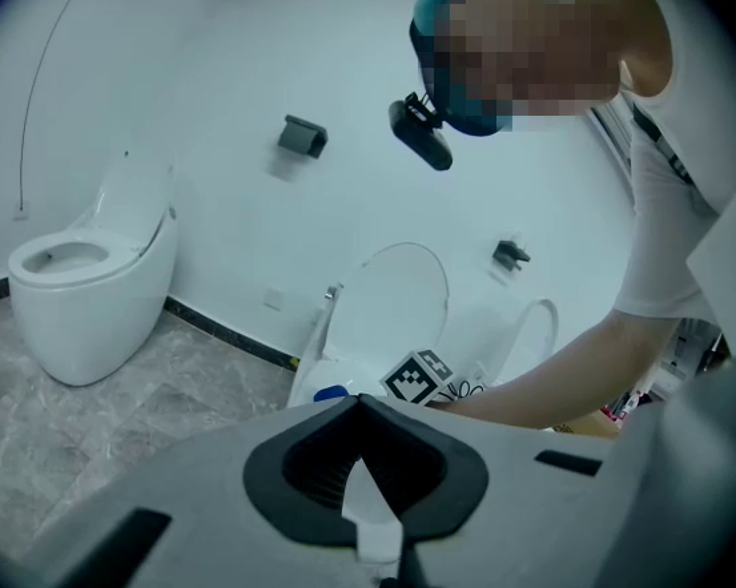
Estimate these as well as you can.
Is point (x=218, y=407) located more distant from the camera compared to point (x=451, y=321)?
no
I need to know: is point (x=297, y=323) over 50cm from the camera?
yes
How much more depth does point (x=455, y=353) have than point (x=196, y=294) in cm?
25.7cm
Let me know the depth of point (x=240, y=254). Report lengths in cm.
79.7cm
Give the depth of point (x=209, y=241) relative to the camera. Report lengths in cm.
75.9cm
